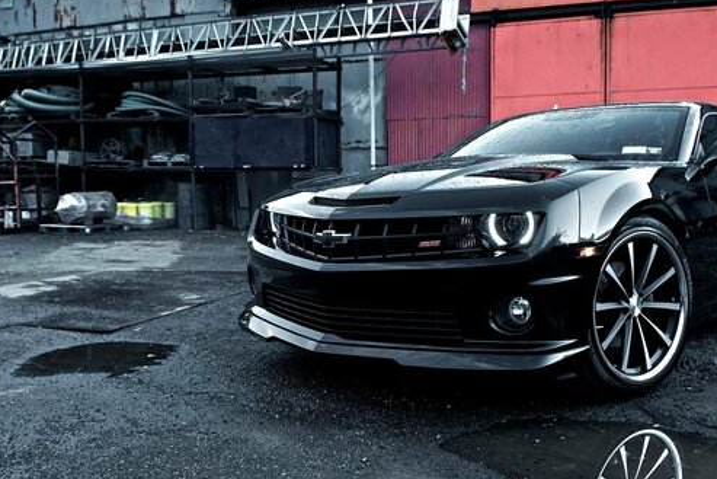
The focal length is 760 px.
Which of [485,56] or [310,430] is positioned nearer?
[310,430]

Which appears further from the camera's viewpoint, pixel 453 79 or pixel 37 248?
pixel 453 79

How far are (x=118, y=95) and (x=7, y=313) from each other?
1268cm

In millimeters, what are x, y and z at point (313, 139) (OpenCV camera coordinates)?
(-786, -1755, 13432)

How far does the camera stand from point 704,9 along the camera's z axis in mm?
12882

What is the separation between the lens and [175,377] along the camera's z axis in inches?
136

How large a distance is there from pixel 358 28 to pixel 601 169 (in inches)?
417

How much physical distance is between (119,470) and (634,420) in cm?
178

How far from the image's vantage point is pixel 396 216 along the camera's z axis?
2.84 metres

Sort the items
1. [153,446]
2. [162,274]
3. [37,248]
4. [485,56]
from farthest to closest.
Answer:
1. [485,56]
2. [37,248]
3. [162,274]
4. [153,446]

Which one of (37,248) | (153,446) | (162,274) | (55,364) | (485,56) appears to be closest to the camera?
(153,446)

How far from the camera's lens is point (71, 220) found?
1353 centimetres

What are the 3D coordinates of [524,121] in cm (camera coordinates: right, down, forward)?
(98, -70, 451)

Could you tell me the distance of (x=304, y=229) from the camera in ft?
10.4

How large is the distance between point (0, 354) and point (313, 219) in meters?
1.97

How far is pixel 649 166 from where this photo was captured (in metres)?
3.27

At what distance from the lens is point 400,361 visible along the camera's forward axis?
9.07ft

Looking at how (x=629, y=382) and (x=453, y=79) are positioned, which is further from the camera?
(x=453, y=79)

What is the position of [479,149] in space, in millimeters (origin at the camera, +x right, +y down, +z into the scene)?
(675, -503, 4261)

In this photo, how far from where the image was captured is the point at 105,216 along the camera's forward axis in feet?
45.4

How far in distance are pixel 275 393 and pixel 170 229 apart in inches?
485

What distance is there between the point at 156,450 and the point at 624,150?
2519mm

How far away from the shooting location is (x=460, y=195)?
2829mm
